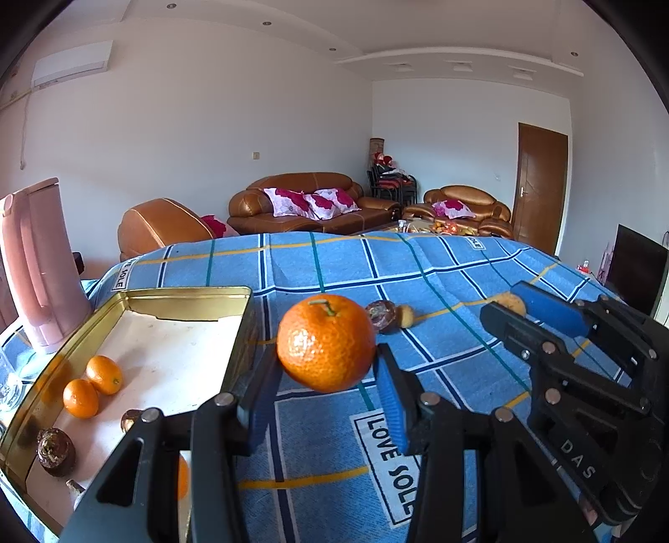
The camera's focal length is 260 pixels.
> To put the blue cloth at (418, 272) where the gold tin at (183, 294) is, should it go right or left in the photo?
Left.
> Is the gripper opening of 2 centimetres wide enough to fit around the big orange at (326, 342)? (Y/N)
N.
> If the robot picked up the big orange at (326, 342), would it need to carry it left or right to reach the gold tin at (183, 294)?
Left.
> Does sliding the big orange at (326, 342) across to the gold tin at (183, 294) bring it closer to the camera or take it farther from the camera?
Farther.
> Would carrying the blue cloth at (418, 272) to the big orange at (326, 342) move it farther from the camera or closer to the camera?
Closer.
